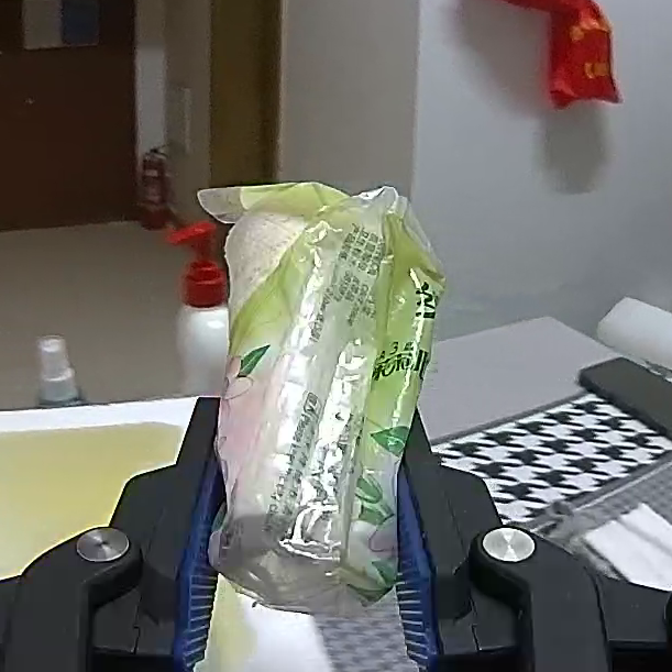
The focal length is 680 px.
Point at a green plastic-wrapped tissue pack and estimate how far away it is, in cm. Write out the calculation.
Position in the image: (337, 282)
Endpoints: (222, 402), (418, 395)
Apparent size = sqrt((418 - 222)^2 + (402 - 395)^2) = 196 px
Physical size: about 3.1 cm
Distance = focal length * physical size / apparent size = 680 * 3.1 / 196 = 10.8 cm
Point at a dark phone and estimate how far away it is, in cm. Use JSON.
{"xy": [629, 386], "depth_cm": 60.0}
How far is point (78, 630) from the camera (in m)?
0.06
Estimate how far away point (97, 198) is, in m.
3.86
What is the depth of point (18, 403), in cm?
194.7
